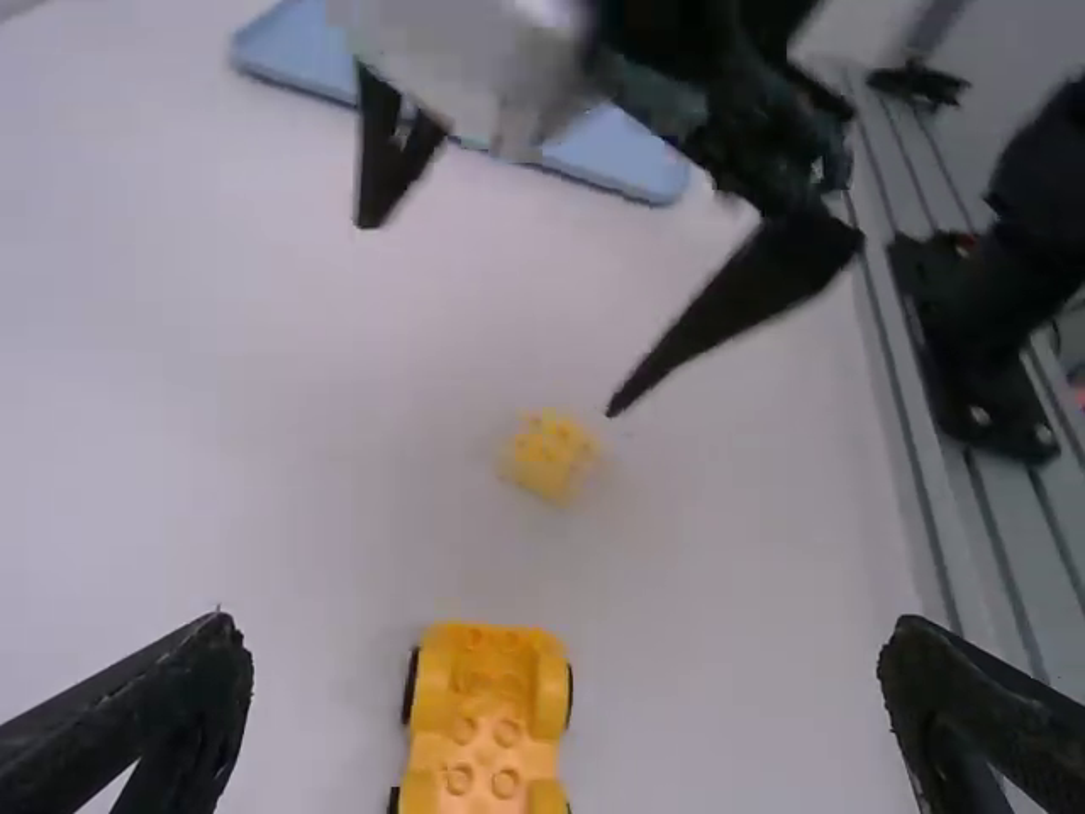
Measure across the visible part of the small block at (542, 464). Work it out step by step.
Actual span: about 4.4 cm
Opposite edges: (525, 491), (573, 419)
Span in the image = sqrt((573 - 525)^2 + (491 - 419)^2) = 87 px
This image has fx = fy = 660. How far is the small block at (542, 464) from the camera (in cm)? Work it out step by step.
Distance from the camera = focal length * actual span / span in the image = 660 * 4.4 / 87 = 33.4 cm
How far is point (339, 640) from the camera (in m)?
0.26
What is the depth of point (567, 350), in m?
0.40
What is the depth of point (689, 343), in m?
0.18
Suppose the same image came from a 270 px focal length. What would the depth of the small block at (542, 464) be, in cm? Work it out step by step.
Distance from the camera = focal length * actual span / span in the image = 270 * 4.4 / 87 = 13.7 cm
